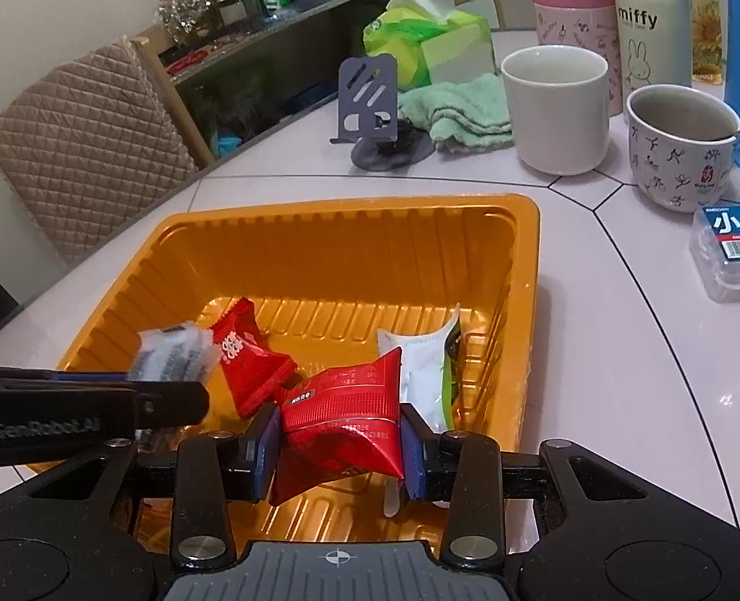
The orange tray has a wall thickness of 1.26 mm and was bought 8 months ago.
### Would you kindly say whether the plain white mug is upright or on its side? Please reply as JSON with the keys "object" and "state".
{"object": "plain white mug", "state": "upright"}

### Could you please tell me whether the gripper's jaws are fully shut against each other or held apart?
The jaws are held partly open, with an object between them.

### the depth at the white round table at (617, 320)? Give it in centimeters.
24.2cm.

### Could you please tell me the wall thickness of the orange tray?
The orange tray's wall is 1.26 mm thick.

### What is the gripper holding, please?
A shiny red packet

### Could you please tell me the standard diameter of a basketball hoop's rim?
A standard basketball rim is 18 inches, or about 46 cm, in diameter.

